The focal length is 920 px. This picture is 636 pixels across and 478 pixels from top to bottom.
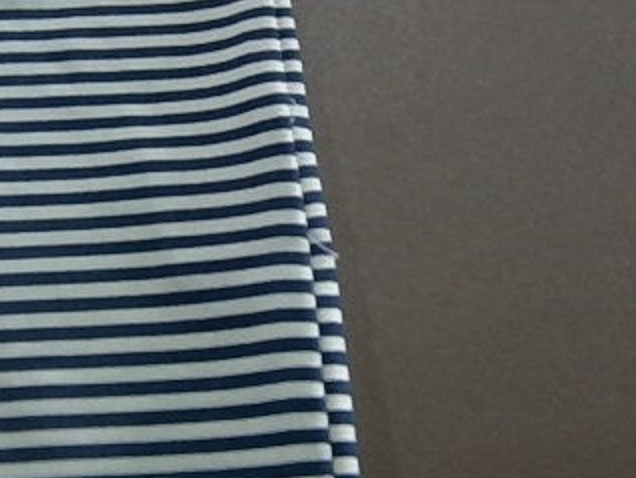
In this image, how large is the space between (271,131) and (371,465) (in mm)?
77

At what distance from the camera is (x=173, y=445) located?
0.617ft

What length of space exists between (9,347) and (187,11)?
0.094 m

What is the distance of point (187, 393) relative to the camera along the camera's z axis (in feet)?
0.632

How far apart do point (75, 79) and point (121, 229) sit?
0.137 ft

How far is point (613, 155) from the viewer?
0.737 feet

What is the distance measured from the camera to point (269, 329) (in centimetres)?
19.5

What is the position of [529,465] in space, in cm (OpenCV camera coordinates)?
(4.4, 4.7, 19.7)

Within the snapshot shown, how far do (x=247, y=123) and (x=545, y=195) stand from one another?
2.80 inches

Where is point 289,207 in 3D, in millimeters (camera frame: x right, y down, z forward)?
(-6, -7, 204)

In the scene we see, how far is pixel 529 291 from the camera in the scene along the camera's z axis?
0.691 ft

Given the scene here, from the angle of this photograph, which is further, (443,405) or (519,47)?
(519,47)

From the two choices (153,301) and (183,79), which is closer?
(153,301)

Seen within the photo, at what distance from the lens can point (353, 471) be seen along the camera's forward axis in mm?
184

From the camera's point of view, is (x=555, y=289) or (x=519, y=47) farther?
(x=519, y=47)

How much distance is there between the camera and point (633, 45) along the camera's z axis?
0.776ft

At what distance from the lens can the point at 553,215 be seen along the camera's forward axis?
21.8cm

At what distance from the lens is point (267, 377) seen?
7.56 inches

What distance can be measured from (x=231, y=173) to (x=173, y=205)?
0.015m

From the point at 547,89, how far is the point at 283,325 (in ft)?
0.296

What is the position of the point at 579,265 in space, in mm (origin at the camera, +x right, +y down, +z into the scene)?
(58, 6, 214)
